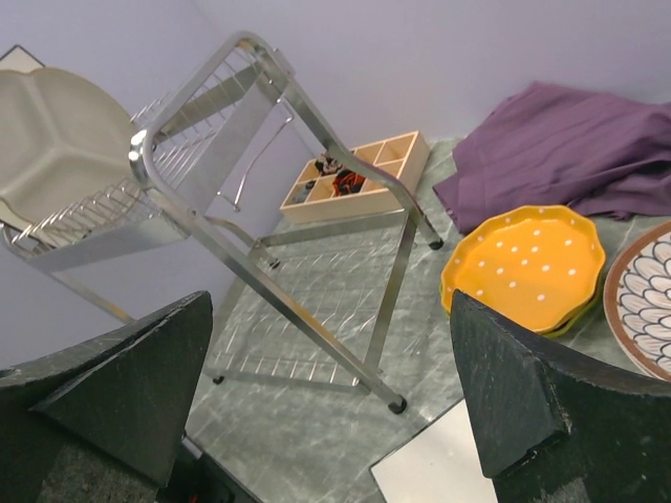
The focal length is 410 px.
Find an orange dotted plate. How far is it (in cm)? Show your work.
Pixel: (532, 261)
Edges: (456, 248), (597, 279)
Size in pixels = sqrt((597 - 456)**2 + (279 - 248)**2) = 144 px
Real size ~ 18.7 cm
Depth = focal length * real size / size in pixels = 410 * 18.7 / 144 = 53.2 cm
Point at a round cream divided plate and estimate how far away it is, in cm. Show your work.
Pixel: (66, 133)
Edges: (67, 72), (67, 204)
Size in pixels = 204 - 72 = 132 px
Real size ~ 17.7 cm
Depth = focal length * real size / size in pixels = 410 * 17.7 / 132 = 55.0 cm
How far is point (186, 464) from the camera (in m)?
0.60
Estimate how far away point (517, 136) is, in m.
0.65
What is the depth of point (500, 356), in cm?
9.8
